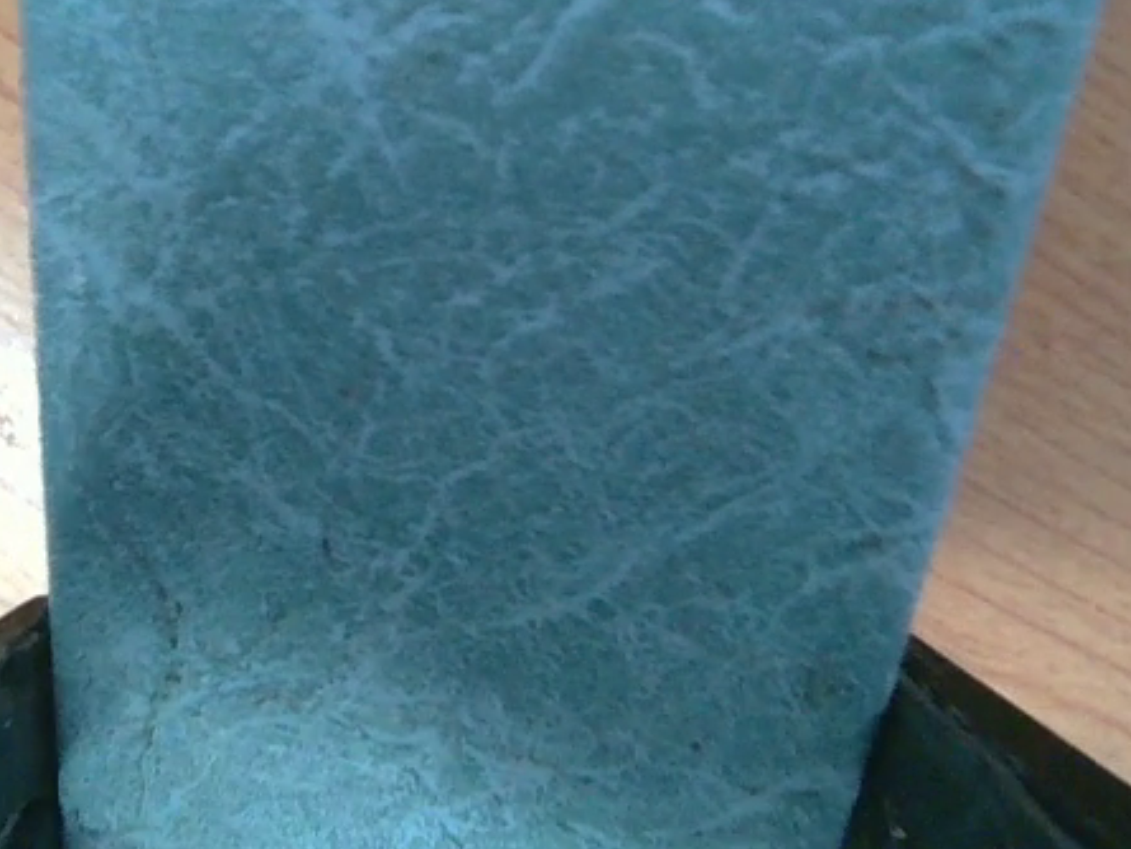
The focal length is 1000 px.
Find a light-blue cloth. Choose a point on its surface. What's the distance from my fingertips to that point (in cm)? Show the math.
Where the fingertips would meet: at (459, 641), depth ≈ 9.6 cm
Light-blue cloth: at (550, 90), depth ≈ 6.1 cm
Forward = object depth - fingertip depth = 6.1 - 9.6 = -3.5 cm
Right of the fingertips ≈ 0.5 cm
Down from the fingertips ≈ -4.6 cm
Total distance = sqrt(forward^2 + right^2 + down^2) = sqrt((-3.5)^2 + 0.5^2 + (-4.6)^2) = 5.8 cm
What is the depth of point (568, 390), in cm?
6.8
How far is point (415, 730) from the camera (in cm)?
7.8
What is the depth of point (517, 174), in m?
0.063
